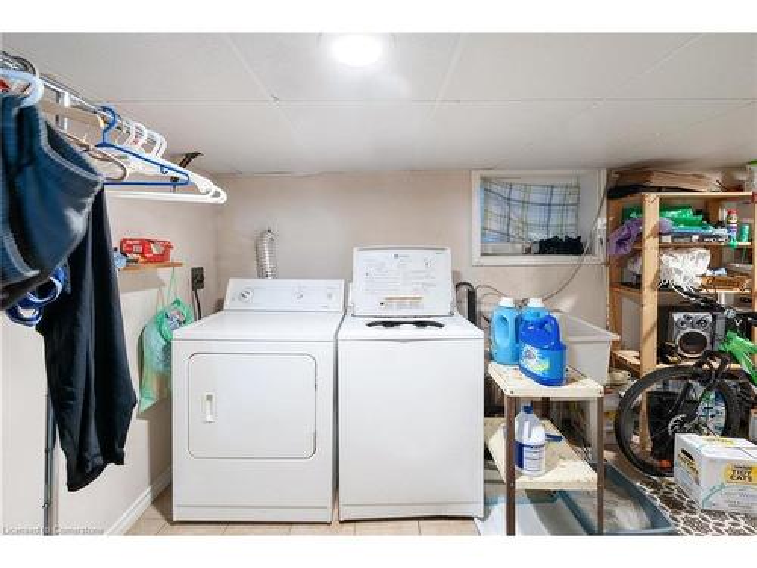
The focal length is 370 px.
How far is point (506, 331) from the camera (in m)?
1.814
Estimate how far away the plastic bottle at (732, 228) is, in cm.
249.4
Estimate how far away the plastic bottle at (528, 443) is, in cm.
162.3
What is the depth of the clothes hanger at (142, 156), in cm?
99.8
